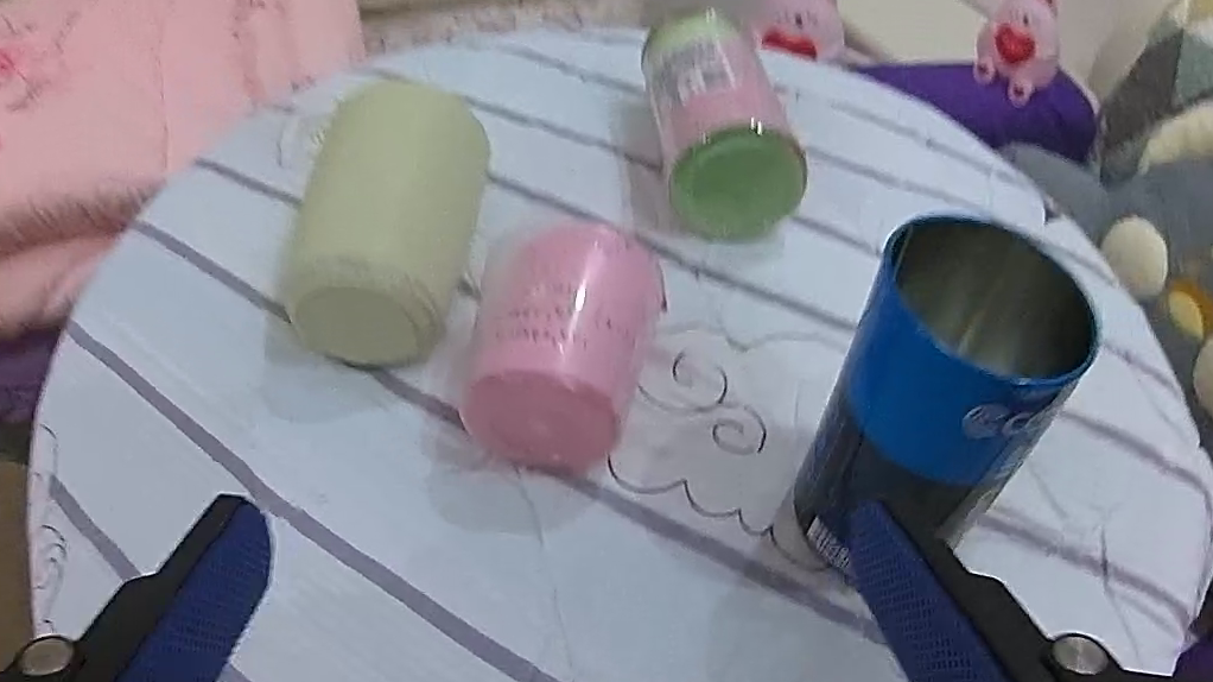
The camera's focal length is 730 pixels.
Prompt: For the pink cup near (557, 362) to reach the location of the green-and-pink cup near (721, 124), what distances along the camera's left/right, up/down and forward/back are needed? Report lengths in mm. Positive means left and up and forward. Answer in JSON.
Response: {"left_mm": -72, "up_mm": 96, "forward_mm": 87}

Prompt: For the pink cup near (557, 362) to reach the location of the pale green cup near (383, 231), what distances along the camera's left/right, up/down and forward/back are needed? Report lengths in mm. Use signs: + is left and up and forward. Answer in JSON.
Response: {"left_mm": 64, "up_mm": 44, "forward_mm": 40}

Prompt: From what you can see, is the pink cup near (557, 362) too wide to fit between fingers opened to 30 millimetres? Answer in JSON.
Response: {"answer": true}

